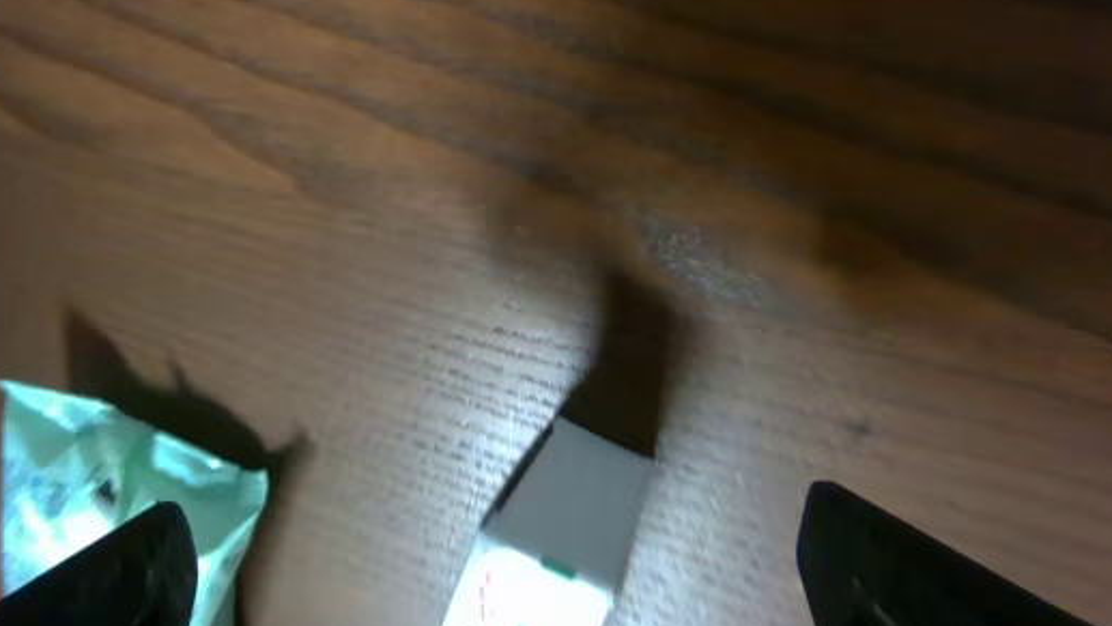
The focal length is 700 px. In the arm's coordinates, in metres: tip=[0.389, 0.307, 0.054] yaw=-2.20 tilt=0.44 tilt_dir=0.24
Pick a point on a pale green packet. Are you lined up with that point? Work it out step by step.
Pale green packet: pixel (95, 465)
Where the gripper would land: (511, 511)
Gap right in the image ≈ -0.119 m
Gap up in the image ≈ -0.021 m (as if seen from straight overhead; perspective puts the point's pixel above the landing spot)
Image right, in the arm's axes = (cos(yaw), sin(yaw)) = (cos(-2.20), sin(-2.20)) = (-0.589, -0.808)
Image up, in the arm's axes = (-sin(yaw), cos(yaw)) = (0.808, -0.589)
Move = gap right * image right + gap up * image up = -0.119 * (-0.589, -0.808) + (-0.021) * (0.808, -0.589) = (0.053, 0.109) m
Goal = tip + move = (0.389, 0.307) + (0.053, 0.109) = (0.442, 0.416) m
Length of the move = sqrt(0.053^2 + 0.109^2) = 0.121 m
Lined up (within 0.02 m)? 0.121 >= 0.02, so no
